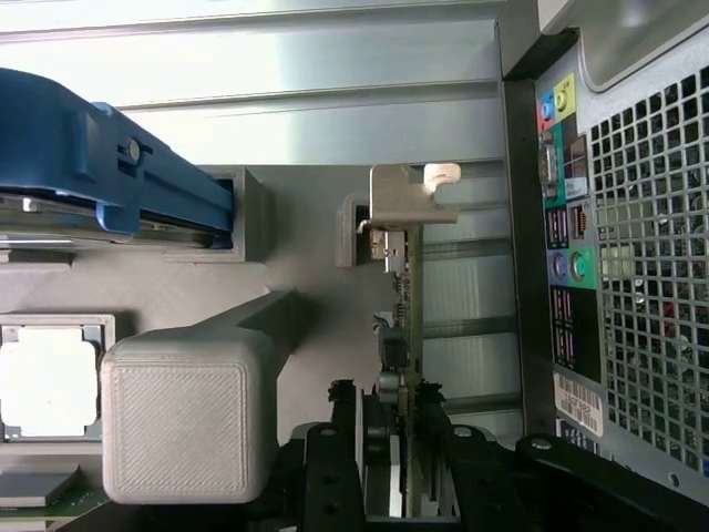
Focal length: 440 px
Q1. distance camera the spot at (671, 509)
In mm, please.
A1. Roughly 76 millimetres from the viewpoint.

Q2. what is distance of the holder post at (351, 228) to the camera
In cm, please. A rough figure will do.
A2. About 17 centimetres.

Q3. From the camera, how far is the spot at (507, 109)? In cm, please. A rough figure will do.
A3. 20 centimetres, roughly.

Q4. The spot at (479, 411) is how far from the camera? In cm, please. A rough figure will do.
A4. 22 centimetres, roughly.

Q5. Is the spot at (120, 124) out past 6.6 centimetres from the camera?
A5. yes

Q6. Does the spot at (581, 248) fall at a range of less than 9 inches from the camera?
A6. yes

